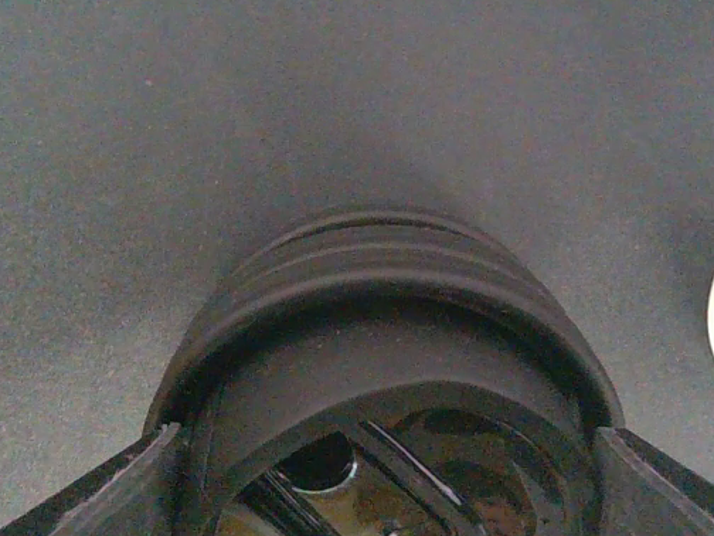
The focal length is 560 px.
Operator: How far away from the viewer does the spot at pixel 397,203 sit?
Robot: 14.2 centimetres
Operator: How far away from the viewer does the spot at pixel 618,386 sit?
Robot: 15.2 centimetres
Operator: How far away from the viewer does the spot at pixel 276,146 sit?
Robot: 13.8 centimetres
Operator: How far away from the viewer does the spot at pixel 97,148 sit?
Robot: 13.3 centimetres
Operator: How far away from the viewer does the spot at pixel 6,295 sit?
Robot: 13.2 centimetres
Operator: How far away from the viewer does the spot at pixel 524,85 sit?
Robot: 14.5 centimetres
